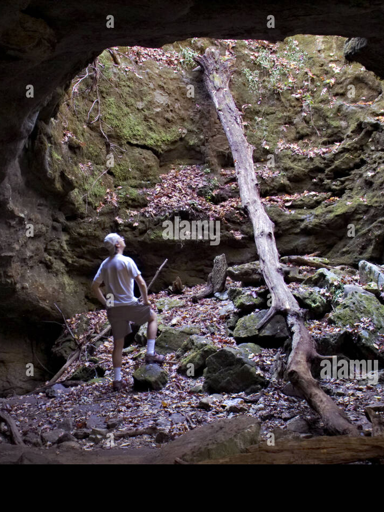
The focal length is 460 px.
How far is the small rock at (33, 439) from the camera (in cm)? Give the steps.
Edge pixels: (22, 437), (42, 442)
True span: about 22.7 cm
Apparent span = sqrt((42 - 22)^2 + (442 - 437)^2) = 21 px
Depth = focal length * true span / apparent span = 460 * 22.7 / 21 = 497.2 cm
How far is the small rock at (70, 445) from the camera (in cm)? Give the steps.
Edge pixels: (58, 445), (81, 446)
True span: about 24.7 cm
Apparent span = sqrt((81 - 58)^2 + (446 - 445)^2) = 23 px
Depth = focal length * true span / apparent span = 460 * 24.7 / 23 = 494.0 cm
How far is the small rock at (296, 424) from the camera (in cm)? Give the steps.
Edge pixels: (285, 426), (309, 426)
True span: about 25.5 cm
Apparent span = 309 - 285 = 24 px
Depth = focal length * true span / apparent span = 460 * 25.5 / 24 = 488.8 cm
